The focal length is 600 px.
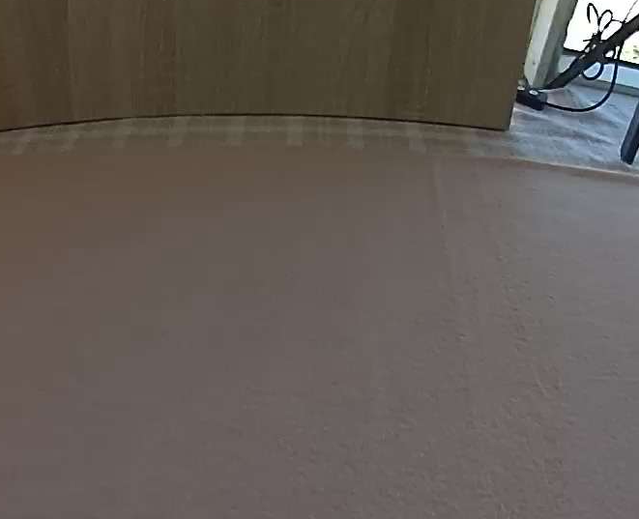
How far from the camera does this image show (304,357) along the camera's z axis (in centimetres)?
31.0

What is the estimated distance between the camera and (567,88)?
0.578 meters

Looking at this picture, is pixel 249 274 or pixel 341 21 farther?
pixel 341 21

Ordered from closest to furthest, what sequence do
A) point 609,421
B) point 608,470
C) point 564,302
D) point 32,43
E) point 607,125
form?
point 608,470, point 609,421, point 564,302, point 32,43, point 607,125

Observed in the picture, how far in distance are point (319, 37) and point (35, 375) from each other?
0.325 metres

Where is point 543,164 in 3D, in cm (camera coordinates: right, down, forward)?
(17.9, -8.2, 45.9)

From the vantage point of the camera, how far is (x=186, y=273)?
1.169 ft

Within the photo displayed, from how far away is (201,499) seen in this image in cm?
25.0

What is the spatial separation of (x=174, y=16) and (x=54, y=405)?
1.036ft

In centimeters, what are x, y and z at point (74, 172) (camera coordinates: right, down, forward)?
(-19.4, -7.3, 43.9)

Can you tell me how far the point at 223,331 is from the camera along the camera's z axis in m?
0.322

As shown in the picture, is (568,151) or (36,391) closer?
(36,391)

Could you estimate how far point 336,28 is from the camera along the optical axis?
0.458 metres

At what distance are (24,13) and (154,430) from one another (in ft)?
1.258

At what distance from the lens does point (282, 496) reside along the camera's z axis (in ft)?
0.824

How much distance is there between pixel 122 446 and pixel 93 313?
94mm

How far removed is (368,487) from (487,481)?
5.7cm

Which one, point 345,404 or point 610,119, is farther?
point 610,119

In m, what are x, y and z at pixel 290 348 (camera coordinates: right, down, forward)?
(-0.016, 0.047, 0.314)

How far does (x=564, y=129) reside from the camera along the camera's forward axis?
0.513 metres

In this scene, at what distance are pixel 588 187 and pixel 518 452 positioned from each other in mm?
263

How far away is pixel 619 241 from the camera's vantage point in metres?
0.395

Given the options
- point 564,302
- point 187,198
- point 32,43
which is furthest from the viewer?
point 32,43
